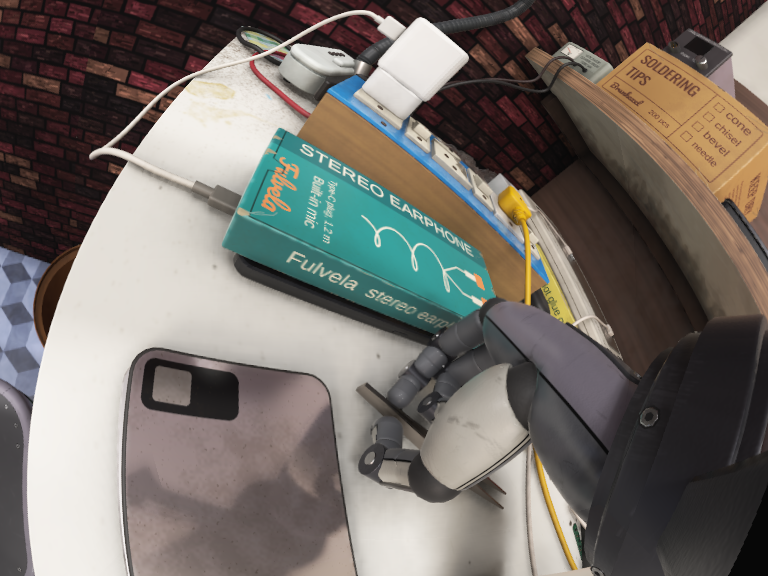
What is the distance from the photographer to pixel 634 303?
0.46 metres

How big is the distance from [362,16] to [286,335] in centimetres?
46.1

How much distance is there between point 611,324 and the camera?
492 millimetres

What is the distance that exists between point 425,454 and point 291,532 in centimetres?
5.0

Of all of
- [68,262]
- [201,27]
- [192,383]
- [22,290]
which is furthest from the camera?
[22,290]

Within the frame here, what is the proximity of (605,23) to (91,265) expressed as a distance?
0.74 meters

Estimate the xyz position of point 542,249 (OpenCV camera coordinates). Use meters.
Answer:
(0.218, -0.053, 0.402)

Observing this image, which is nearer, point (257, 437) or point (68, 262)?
point (257, 437)

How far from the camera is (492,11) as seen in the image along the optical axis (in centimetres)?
34.5

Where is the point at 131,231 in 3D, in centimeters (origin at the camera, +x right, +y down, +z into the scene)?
(-10.4, -2.3, 10.2)

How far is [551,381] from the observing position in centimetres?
6.4

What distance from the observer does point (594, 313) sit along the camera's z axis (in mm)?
356

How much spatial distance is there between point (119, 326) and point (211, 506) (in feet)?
0.22

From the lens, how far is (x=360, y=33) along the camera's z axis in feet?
1.20

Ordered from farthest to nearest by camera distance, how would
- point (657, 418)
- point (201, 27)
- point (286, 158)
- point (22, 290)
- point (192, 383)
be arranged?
point (22, 290), point (201, 27), point (286, 158), point (192, 383), point (657, 418)

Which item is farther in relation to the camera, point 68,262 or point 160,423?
point 68,262

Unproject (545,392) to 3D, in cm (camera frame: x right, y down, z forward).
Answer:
(3.7, 2.4, 6.4)

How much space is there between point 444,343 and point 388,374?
3.4 cm

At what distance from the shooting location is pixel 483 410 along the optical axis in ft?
0.24

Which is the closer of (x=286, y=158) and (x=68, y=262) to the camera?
(x=286, y=158)

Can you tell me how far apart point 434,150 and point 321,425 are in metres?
0.21

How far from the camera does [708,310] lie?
31.2 cm

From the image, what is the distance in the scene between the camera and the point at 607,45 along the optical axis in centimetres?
37.6
